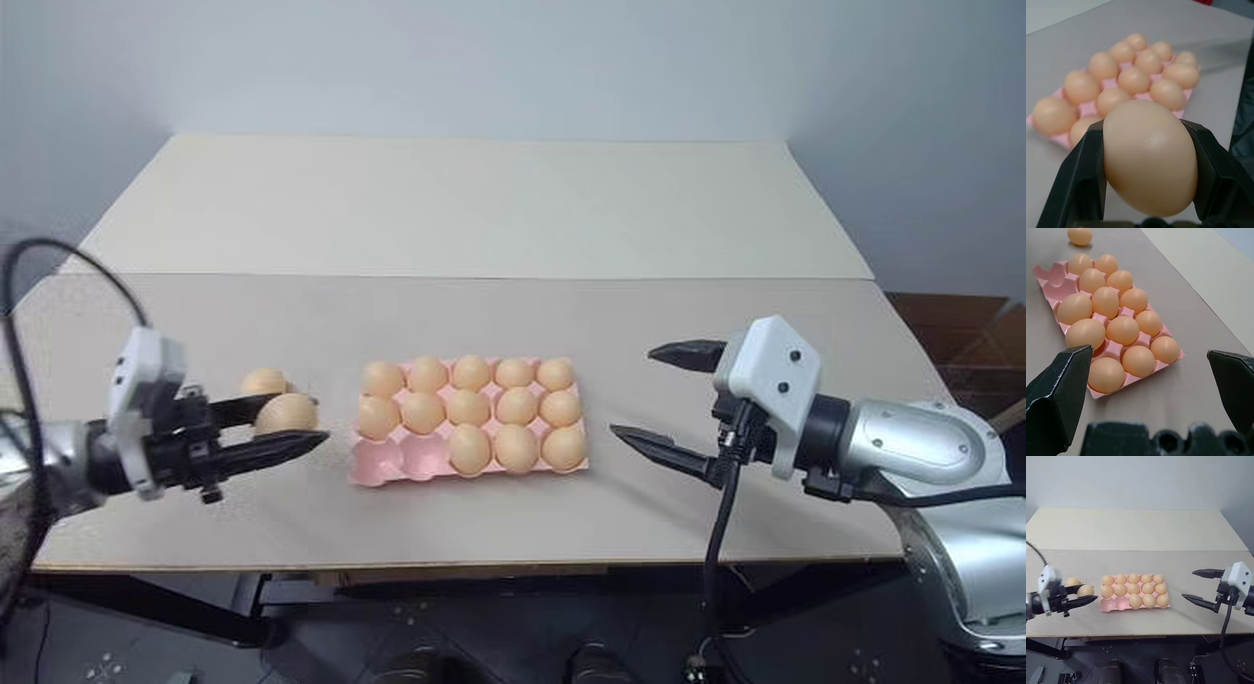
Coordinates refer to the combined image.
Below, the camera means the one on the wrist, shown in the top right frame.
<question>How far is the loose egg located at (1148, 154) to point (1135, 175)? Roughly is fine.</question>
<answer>That's roughly 1 cm.</answer>
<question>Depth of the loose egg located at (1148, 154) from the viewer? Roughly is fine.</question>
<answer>It's roughly 7 cm from the lens.</answer>
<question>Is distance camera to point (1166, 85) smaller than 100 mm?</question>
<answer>nope</answer>
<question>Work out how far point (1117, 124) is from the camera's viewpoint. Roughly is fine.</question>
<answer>I'd say 7 cm.</answer>
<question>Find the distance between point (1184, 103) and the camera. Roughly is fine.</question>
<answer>22 cm.</answer>
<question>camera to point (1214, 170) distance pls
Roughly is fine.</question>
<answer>6 cm or so.</answer>
